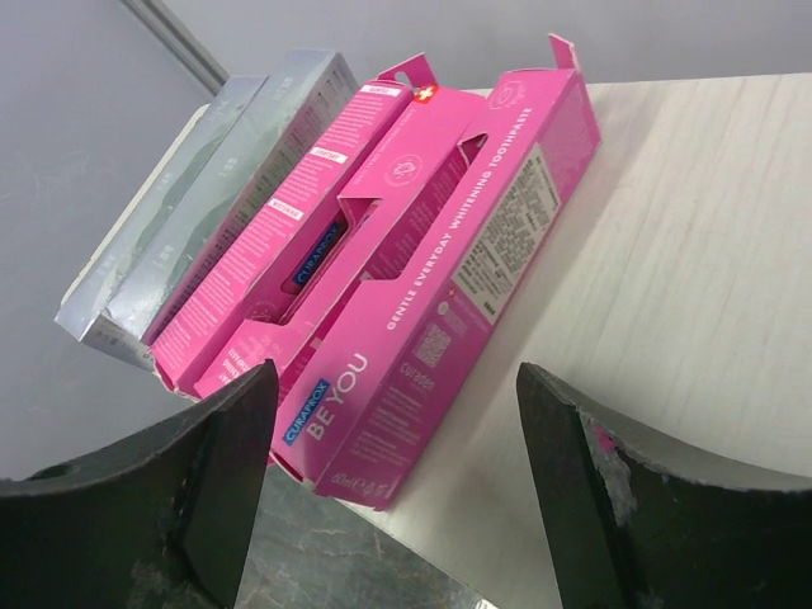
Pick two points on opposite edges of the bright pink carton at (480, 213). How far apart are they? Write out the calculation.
Actual span ≈ 16.7 cm
Edge pixels: (314, 488), (575, 57)
Span in the image = √((575 − 314)² + (488 − 57)²) = 504 px
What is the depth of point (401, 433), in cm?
15.8
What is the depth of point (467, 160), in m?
0.185
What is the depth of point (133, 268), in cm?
23.4
